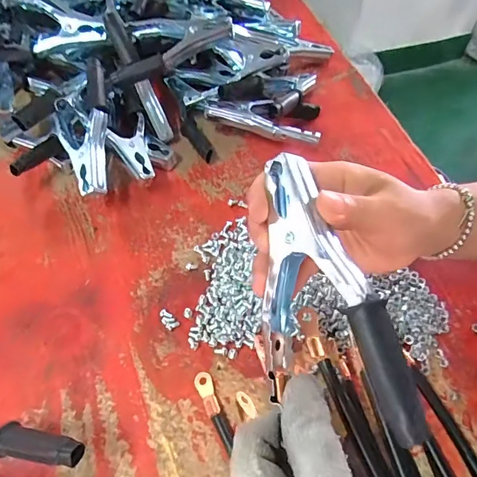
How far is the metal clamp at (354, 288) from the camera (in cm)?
20.7
